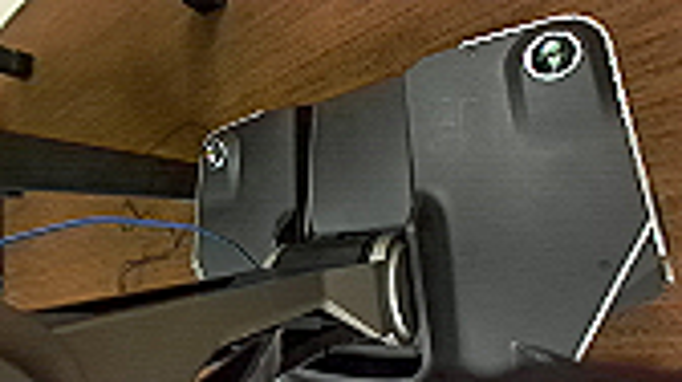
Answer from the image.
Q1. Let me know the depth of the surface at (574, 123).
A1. 398 mm

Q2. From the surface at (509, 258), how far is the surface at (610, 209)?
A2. 109 mm

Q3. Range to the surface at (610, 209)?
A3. 370 mm

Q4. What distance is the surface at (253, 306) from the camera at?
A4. 252 mm

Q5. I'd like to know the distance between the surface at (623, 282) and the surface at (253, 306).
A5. 349 mm

